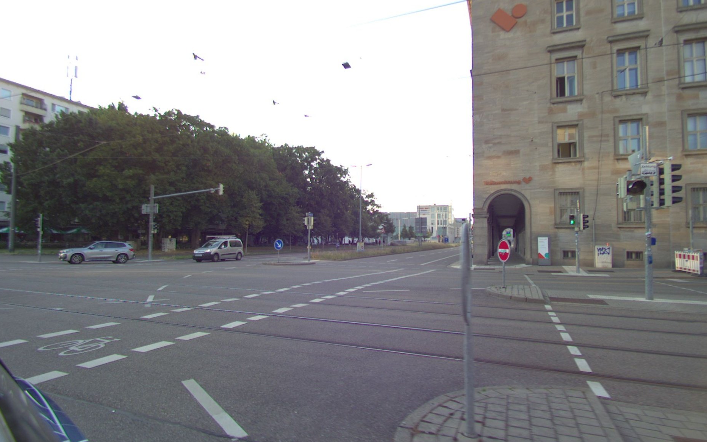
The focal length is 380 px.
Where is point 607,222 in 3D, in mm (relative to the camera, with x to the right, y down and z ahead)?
(15380, 63, 23172)

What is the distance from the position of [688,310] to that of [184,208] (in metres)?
39.6

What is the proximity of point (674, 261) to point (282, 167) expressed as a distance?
5626 cm

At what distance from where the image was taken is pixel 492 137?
25891mm

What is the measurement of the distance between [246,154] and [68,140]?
687 inches

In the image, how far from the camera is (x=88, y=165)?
3579cm

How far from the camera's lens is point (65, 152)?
115 ft

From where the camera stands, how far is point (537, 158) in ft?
81.2

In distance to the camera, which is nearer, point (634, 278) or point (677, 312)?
point (677, 312)

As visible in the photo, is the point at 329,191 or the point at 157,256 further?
the point at 329,191

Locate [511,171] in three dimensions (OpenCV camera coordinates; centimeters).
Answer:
(1051, -316, 2530)

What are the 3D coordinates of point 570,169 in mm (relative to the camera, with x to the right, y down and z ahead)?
(13675, -3137, 24057)

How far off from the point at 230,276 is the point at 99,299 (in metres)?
6.41

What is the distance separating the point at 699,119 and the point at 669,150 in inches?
90.7

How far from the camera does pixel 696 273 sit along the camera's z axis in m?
19.1

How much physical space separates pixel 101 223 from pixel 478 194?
32.7 metres

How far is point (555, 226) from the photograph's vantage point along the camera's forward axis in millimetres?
24173

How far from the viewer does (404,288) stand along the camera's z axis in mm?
12446

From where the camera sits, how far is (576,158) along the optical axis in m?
23.9

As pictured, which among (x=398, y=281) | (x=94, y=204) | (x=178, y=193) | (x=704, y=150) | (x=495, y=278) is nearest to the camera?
(x=398, y=281)

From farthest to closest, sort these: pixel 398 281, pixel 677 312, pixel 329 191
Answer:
pixel 329 191 > pixel 398 281 > pixel 677 312

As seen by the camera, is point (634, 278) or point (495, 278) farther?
point (634, 278)

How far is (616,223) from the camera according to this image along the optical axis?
75.5ft
